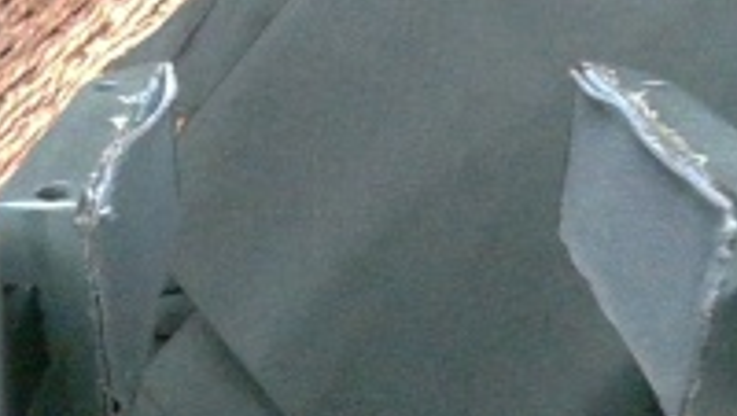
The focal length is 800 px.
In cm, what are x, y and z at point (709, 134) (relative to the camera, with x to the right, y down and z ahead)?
(3.9, -0.9, 9.5)

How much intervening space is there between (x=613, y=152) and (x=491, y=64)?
0.064 metres

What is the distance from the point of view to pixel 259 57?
16.3 centimetres

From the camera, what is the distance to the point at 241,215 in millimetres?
159

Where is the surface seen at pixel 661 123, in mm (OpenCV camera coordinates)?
(35, -10, 97)

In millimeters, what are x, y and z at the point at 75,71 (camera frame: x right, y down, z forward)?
(-90, -42, 237)

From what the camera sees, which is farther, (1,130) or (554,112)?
(1,130)

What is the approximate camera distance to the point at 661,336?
0.097 meters

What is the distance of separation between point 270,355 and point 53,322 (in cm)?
8.1

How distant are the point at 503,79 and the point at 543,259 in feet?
0.122

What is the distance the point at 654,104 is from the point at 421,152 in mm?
67

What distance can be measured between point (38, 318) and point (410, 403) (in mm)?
96

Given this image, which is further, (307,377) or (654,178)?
(307,377)

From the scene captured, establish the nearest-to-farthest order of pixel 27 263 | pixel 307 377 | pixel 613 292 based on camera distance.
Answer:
pixel 27 263, pixel 613 292, pixel 307 377

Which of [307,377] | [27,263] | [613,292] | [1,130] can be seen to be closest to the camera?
[27,263]

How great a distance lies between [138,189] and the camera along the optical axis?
0.089m

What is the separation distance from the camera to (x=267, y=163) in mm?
161

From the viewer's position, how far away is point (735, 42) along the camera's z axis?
166 mm

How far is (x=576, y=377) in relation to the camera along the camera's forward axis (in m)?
0.164

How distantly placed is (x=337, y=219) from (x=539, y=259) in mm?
41

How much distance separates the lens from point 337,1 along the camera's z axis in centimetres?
16.4

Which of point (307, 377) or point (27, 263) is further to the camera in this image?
point (307, 377)

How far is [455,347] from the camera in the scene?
161mm
